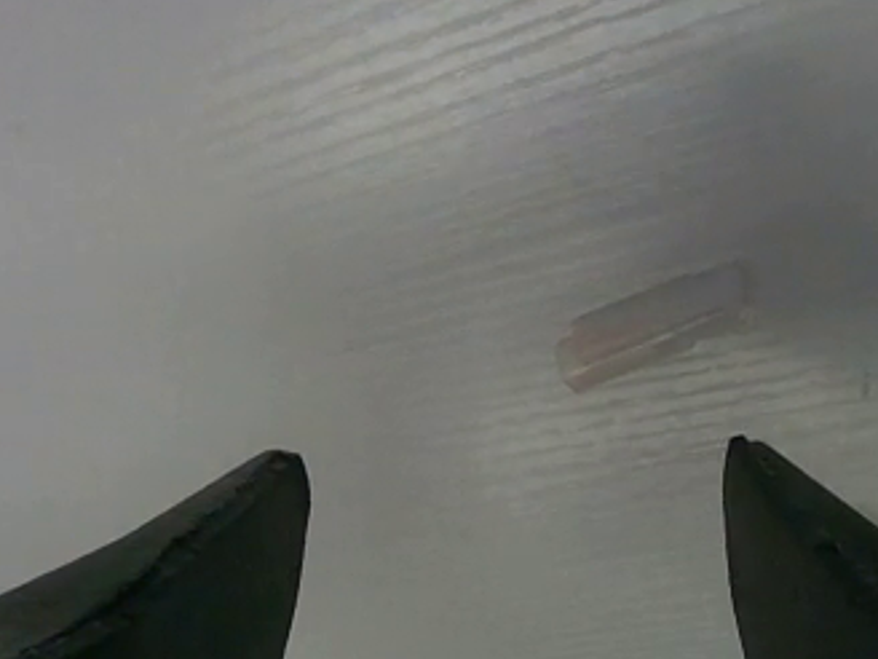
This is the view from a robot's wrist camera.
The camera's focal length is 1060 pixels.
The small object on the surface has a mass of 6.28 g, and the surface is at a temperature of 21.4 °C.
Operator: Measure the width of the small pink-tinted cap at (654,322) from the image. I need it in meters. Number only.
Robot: 0.012
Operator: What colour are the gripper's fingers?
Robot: Black or very dark grey
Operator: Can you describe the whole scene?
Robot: A camera looks down at a plain, pale surface with faint streaks and soft shadows across it. One small, see-through, roughly tube-shaped object lies right of the middle, and the tips of two gripper fingers come in from the bottom corners.
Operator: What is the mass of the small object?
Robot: 6.28 g
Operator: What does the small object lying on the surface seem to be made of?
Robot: Translucent plastic
